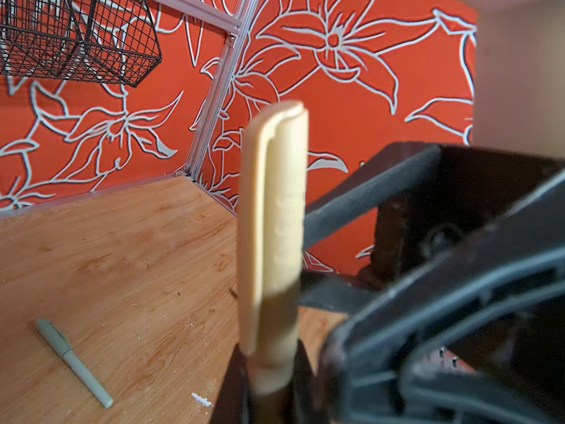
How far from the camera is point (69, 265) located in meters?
0.454

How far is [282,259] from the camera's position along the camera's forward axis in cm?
6.7

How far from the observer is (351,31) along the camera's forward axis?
2.073 feet

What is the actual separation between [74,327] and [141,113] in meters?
0.422

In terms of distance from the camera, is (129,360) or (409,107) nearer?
(129,360)

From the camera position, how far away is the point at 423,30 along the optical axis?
581mm

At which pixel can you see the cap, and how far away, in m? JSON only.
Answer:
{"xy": [274, 206], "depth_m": 0.063}

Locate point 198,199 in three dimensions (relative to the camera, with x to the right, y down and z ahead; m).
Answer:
(-0.220, -0.034, 0.765)

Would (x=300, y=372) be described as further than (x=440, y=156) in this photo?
No

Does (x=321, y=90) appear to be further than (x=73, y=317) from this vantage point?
Yes

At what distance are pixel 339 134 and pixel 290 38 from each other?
0.246 metres

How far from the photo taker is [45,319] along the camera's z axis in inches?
15.10

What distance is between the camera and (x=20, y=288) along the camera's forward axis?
395mm

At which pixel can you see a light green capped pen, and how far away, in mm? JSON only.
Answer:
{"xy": [74, 361], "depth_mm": 355}

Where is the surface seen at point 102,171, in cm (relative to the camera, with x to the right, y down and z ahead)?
(-39.4, -8.5, 62.5)

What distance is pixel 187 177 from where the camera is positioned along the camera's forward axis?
2.841 ft

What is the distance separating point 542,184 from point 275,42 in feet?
2.401

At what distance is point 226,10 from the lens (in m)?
0.673

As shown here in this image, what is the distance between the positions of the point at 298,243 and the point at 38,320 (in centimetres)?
45.1
